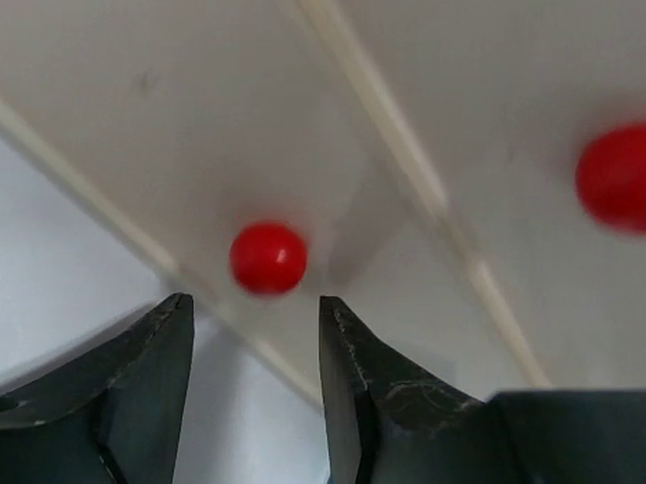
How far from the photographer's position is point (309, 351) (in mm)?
178

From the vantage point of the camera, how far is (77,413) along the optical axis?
0.222 feet

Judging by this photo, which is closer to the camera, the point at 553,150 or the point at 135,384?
the point at 135,384

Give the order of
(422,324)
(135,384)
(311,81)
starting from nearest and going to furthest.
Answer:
(135,384), (311,81), (422,324)

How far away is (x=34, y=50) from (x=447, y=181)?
9.2 centimetres

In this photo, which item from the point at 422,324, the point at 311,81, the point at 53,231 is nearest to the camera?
the point at 311,81

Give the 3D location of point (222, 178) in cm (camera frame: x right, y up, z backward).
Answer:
(-2.4, 1.5, -12.9)

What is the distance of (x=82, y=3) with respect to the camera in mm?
101

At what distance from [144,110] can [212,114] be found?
0.015 metres

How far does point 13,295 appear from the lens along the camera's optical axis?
4.68 inches

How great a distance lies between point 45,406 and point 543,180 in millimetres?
102

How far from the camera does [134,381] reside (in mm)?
87

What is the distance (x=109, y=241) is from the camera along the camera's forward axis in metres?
0.145

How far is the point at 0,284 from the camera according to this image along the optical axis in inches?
4.61

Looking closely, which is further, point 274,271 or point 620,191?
point 274,271

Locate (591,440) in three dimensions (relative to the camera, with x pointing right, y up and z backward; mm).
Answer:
(16, -12, -33)

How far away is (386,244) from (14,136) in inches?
3.68

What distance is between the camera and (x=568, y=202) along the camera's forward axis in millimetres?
121

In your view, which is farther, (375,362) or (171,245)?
(171,245)

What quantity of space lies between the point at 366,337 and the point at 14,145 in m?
0.093

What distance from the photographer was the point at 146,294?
0.153m

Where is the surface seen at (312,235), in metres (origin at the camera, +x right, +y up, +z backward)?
(-0.003, 0.002, -0.139)

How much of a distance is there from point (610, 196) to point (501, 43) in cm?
3.5
